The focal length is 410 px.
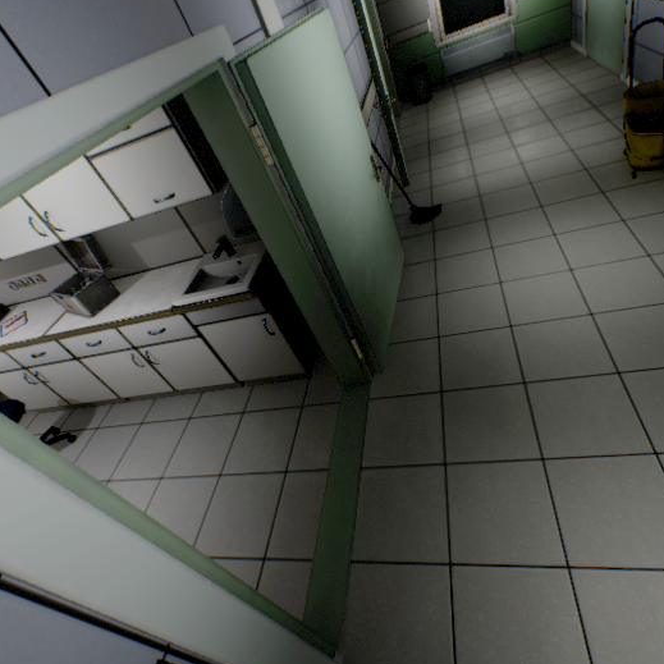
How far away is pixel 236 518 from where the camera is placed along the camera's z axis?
256 cm

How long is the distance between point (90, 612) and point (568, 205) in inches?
162

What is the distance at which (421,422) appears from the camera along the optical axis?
2.54 meters

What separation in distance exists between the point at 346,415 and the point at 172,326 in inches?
54.1

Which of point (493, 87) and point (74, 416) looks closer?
point (74, 416)

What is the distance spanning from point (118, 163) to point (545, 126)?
16.0 feet

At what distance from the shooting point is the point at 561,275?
2.98m

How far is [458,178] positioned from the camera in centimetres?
466

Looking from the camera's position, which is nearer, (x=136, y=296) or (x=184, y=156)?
(x=184, y=156)

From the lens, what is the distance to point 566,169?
398 centimetres

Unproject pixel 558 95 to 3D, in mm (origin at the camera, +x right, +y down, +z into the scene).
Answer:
(3109, -3251, 5362)

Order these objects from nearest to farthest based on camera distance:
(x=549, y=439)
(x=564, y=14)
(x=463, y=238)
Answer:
(x=549, y=439), (x=463, y=238), (x=564, y=14)

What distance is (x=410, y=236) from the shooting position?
13.6 ft

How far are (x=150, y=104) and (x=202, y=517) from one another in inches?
92.3

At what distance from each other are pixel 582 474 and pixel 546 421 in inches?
12.7

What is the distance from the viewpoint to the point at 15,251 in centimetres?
288

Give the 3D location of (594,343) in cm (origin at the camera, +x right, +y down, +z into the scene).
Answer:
(162, 7, 248)

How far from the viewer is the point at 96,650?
88 cm

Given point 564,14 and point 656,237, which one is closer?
point 656,237

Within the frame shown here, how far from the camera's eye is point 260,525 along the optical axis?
246 cm

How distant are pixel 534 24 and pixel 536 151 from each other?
12.8ft

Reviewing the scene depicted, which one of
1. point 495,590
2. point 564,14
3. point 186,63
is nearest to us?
point 186,63

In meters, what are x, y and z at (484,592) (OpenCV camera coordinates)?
(0.67, 1.14, 1.83)
